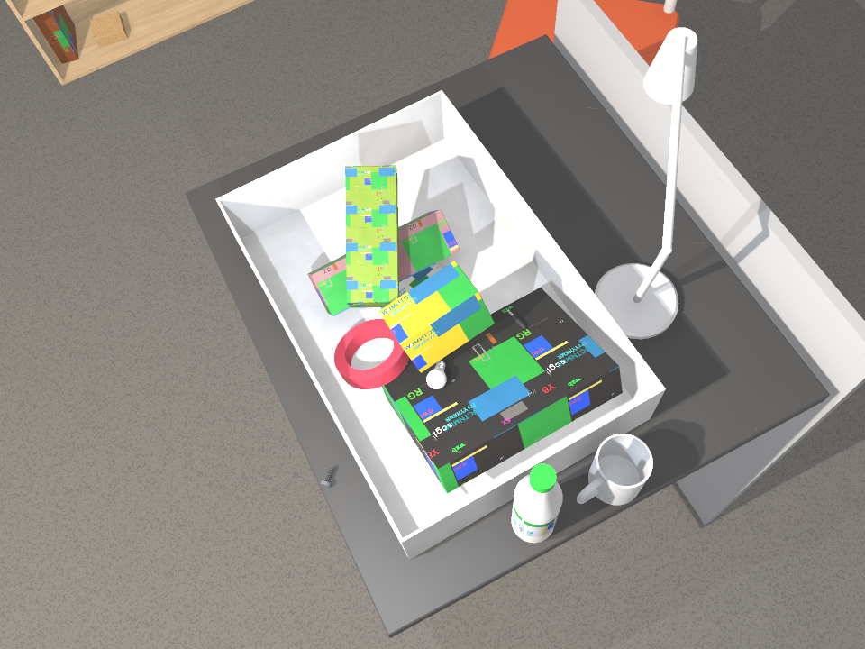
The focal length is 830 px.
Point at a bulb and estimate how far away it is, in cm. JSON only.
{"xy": [437, 376], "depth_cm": 114.3}
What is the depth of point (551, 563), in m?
2.000
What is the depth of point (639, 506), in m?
2.047
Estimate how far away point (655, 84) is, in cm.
114.9
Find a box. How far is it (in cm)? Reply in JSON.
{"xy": [437, 316], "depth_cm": 109.9}
